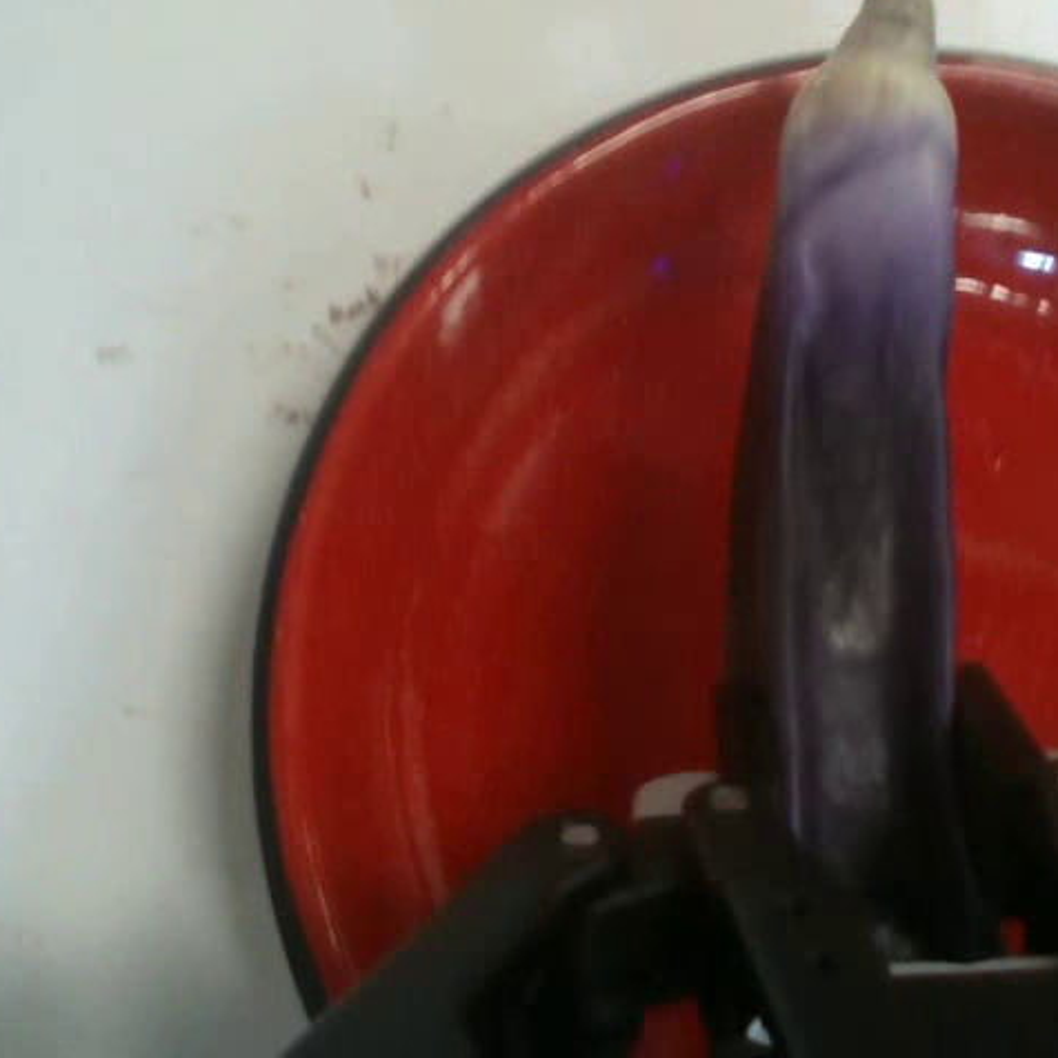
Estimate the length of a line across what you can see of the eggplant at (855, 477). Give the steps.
True span ≈ 2.8 cm
Endpoints: (734, 484), (947, 473)
Apparent span = sqrt((947 - 734)^2 + (484 - 473)^2) = 213 px
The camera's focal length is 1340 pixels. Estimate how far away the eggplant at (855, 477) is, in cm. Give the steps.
Depth = focal length * true span / apparent span = 1340 * 2.8 / 213 = 17.6 cm
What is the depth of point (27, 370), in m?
0.266
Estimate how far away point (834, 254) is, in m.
0.172
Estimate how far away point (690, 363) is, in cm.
27.7
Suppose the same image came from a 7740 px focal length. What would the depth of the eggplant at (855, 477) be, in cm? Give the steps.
Depth = focal length * true span / apparent span = 7740 * 2.8 / 213 = 101.7 cm
